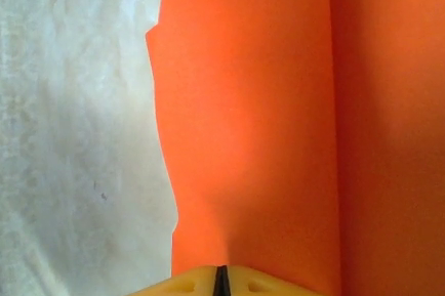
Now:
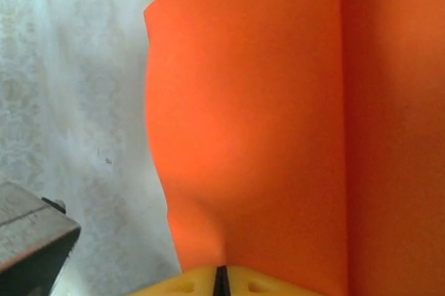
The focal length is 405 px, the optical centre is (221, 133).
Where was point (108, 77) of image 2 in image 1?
[108, 119]
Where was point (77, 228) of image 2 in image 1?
moved
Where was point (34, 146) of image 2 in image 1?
[31, 160]
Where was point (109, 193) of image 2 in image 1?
[101, 224]
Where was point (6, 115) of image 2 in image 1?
[6, 122]
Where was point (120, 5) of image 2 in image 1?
[125, 58]
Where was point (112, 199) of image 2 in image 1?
[103, 230]
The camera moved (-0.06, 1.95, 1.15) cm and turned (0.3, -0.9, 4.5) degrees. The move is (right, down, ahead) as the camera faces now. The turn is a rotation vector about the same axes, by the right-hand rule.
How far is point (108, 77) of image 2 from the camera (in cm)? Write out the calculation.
In image 1: (108, 119)
Lens distortion: small
Corrected for the turn = (108, 119) rotated by (-0.3, 0.9, -4.5) degrees = (114, 130)
Parallax in y = 130 - 77 = 53 px
Pixels from centre = 130 - 133 = -3 px
Depth = (focal length × move down - pixels from centre × move ahead) / parallax = (405 × 1.95 - (-3) × 1.15) / 53 = (789.75 - (-3.45)) / 53 = 793.2 / 53 = 15.0 cm
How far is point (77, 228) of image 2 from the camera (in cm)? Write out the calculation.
In image 1: it moved, so can't triangulate
Depth ≈ 10.7 cm
